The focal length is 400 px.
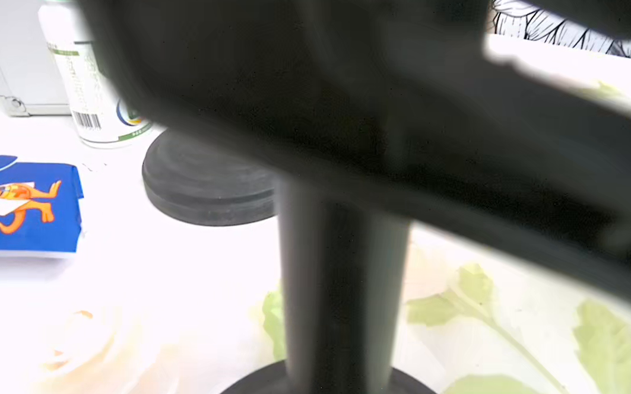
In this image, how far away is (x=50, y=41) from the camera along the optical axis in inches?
10.27

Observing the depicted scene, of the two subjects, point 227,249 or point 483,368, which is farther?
point 227,249

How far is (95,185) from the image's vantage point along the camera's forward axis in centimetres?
26.1

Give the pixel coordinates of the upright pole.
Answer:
(338, 306)

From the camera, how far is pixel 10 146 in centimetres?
30.4

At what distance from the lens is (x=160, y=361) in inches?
6.57

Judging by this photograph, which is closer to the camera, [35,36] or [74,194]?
[74,194]

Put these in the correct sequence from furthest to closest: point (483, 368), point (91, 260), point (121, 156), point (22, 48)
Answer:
point (22, 48) > point (121, 156) > point (91, 260) > point (483, 368)

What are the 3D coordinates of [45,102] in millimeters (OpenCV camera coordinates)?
(-214, -70, 332)

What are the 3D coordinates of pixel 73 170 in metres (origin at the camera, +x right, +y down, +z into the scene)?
(-0.123, -0.013, 0.213)

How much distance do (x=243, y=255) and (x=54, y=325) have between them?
86 mm

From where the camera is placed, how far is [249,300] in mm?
191

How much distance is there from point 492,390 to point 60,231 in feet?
0.65

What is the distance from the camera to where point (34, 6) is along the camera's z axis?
29.1 cm

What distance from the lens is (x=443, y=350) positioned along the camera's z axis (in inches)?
6.59

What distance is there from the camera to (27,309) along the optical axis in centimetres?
18.9

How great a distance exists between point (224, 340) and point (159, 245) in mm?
72

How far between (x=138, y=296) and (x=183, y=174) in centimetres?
7.7
